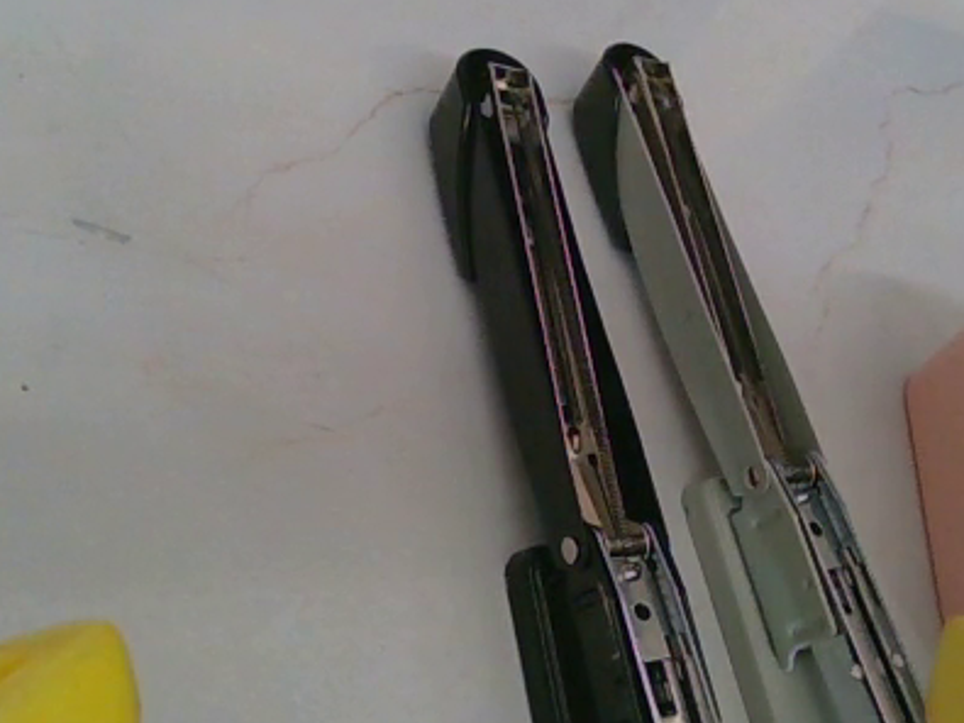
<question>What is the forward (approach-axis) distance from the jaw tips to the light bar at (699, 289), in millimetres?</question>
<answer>169 millimetres</answer>
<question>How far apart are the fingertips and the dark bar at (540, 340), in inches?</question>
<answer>5.4 inches</answer>
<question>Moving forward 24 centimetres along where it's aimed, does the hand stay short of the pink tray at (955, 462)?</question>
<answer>nope</answer>
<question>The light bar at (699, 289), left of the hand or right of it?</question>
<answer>right</answer>
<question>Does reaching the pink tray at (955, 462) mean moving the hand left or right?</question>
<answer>right</answer>
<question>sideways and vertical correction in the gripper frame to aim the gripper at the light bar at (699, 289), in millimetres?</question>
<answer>right 47 millimetres / down 36 millimetres</answer>
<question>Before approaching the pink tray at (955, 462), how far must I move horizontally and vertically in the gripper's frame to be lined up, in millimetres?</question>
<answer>right 128 millimetres / down 92 millimetres</answer>
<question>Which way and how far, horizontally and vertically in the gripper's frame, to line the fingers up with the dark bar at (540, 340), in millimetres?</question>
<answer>right 3 millimetres / down 34 millimetres</answer>
